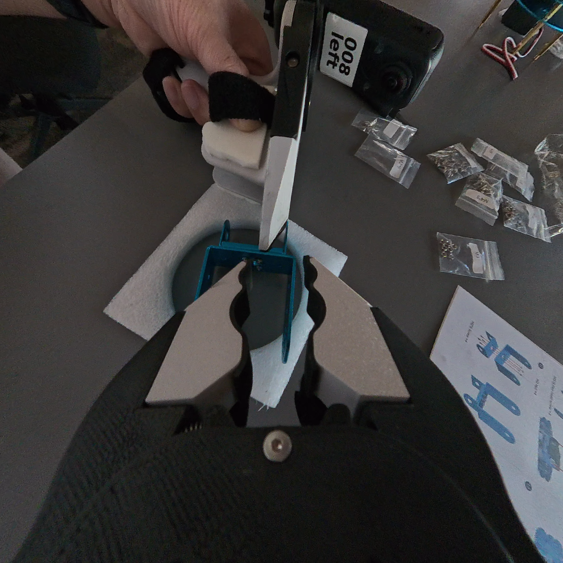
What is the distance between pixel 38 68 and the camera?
0.835 metres

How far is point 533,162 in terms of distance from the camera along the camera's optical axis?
28.2cm

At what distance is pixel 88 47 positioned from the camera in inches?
35.99

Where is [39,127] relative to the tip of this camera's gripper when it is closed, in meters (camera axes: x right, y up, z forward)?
(-1.087, 0.682, 0.910)

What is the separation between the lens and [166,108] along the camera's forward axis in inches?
6.74

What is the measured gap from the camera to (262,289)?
17.3 cm

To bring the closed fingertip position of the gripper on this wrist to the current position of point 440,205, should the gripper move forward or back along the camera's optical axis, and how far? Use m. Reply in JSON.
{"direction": "forward", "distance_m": 0.081}

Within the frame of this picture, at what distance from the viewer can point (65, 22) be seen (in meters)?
0.852

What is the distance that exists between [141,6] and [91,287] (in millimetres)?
159

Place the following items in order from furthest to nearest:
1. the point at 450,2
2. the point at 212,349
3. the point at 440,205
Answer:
the point at 450,2
the point at 440,205
the point at 212,349

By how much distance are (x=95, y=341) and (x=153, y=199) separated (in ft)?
0.341

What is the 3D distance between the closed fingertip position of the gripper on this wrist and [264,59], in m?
0.135

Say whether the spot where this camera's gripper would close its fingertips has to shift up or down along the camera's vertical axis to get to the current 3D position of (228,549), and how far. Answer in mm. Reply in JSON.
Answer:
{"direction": "down", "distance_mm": 56}

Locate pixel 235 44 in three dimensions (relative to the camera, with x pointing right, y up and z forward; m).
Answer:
(-0.029, 0.146, 0.146)

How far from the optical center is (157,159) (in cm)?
18.6

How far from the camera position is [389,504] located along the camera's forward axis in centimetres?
4.2

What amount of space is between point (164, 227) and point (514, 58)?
20.37 inches

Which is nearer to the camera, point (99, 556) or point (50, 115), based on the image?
point (99, 556)

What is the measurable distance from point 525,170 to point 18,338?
1.527 ft

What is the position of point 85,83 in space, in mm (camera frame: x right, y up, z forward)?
(-774, 781, 933)

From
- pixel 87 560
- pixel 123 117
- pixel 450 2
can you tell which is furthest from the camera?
pixel 450 2

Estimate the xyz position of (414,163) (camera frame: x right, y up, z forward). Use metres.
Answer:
(0.136, 0.120, 0.241)

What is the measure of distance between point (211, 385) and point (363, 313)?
0.197 ft

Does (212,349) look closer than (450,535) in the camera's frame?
No

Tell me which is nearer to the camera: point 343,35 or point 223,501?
point 223,501

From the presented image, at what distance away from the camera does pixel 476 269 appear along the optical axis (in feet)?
0.720

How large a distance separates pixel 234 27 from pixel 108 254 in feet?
0.526
